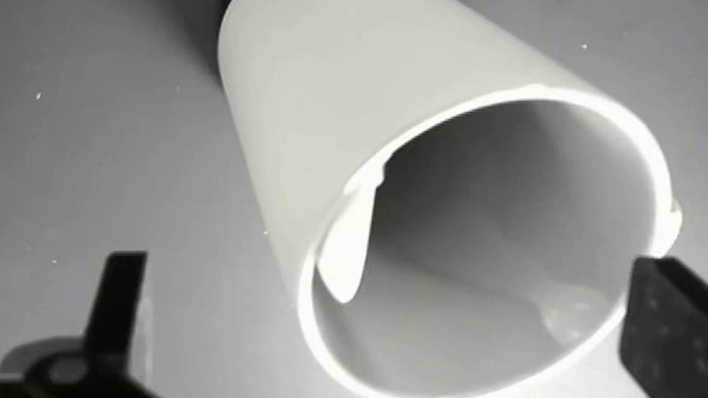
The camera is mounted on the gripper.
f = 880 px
What's the depth to the spoon at (347, 254)?
A. 7.3 inches
B. 3.7 inches
Answer: A
How far from the camera would you say the surface at (555, 332) is?
A. 15.7 inches
B. 8.7 inches
Answer: B
Depth reading at the surface at (397, 173)?
A. 20.0 inches
B. 6.4 inches
C. 11.3 inches
Answer: C
What's the depth to the surface at (321, 386)?
A. 27.8 inches
B. 15.1 inches
Answer: B
Between the surface at (272, 374) and the surface at (555, 171), which is at greater depth?
A. the surface at (555, 171)
B. the surface at (272, 374)
Answer: B
What's the z-distance of the surface at (27, 183) from the camera?
A. 6.6 inches
B. 11.3 inches
C. 3.9 inches
Answer: B
How far from the camera would you say the surface at (563, 192) is?
A. 6.1 inches
B. 9.1 inches
C. 13.5 inches
Answer: B
